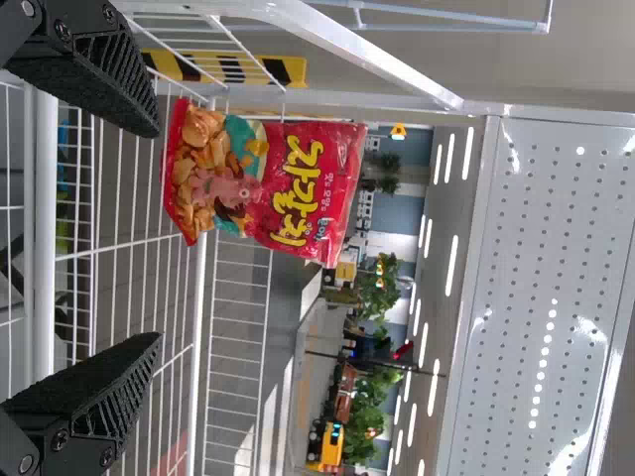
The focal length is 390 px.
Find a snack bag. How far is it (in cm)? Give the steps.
Position in the image: (274, 182)
Endpoints: (166, 166), (353, 197)
Span in the image = sqrt((353 - 166)^2 + (197 - 166)^2) = 190 px
Real span ≈ 21.3 cm
Depth = focal length * real span / span in the image = 390 * 21.3 / 190 = 43.7 cm
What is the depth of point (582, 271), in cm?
45.2
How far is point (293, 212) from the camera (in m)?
0.42
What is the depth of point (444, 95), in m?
0.41
